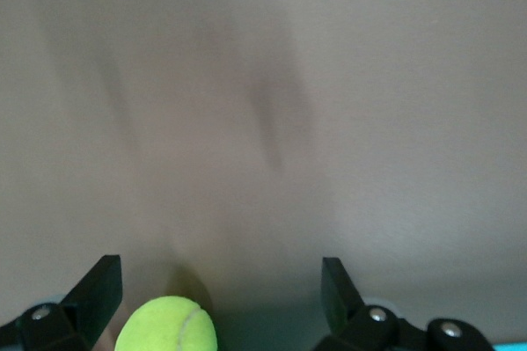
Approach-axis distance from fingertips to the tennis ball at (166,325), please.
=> 0.035 m
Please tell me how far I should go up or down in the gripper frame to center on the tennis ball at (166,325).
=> down by 0.056 m
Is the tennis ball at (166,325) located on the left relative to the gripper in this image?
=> yes
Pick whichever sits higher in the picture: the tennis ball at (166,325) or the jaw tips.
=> the jaw tips
